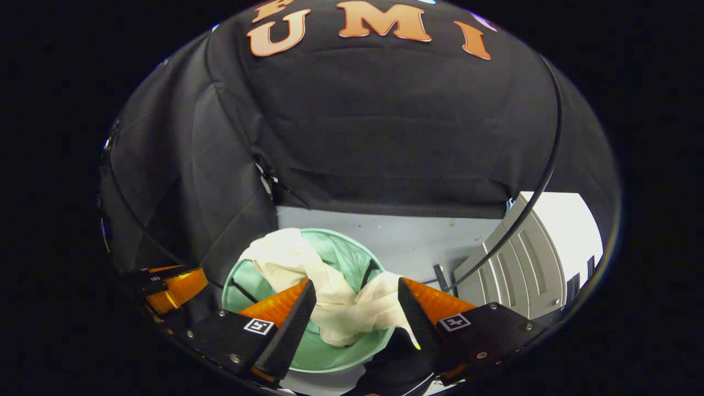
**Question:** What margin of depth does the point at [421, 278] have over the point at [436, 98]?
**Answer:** 9.4 inches

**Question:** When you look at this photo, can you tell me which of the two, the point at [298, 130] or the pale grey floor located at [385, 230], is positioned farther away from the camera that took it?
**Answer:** the pale grey floor located at [385, 230]

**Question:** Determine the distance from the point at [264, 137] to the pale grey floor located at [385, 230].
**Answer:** 36.5 inches

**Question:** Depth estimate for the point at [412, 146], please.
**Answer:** 29.3 inches

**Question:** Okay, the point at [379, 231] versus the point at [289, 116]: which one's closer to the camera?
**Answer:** the point at [289, 116]

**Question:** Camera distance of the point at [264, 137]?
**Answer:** 32.8 inches

